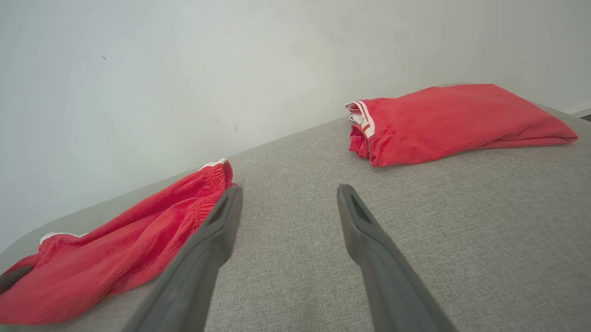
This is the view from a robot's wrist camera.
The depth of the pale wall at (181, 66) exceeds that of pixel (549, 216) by 0.370 meters.
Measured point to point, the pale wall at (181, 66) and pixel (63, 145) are 0.384 meters apart.
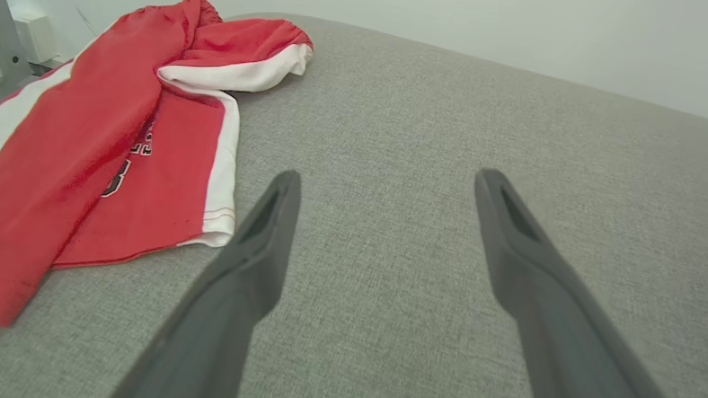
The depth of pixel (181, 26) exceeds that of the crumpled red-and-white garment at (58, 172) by 0.108 meters.
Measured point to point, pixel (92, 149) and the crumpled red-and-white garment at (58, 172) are 0.020 meters apart.
